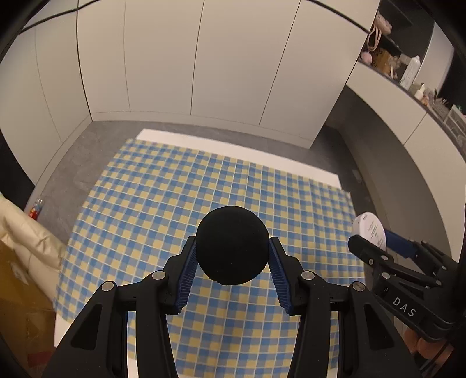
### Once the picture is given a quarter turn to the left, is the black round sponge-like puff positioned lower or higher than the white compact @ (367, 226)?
Lower

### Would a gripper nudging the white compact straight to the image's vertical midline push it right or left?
Left

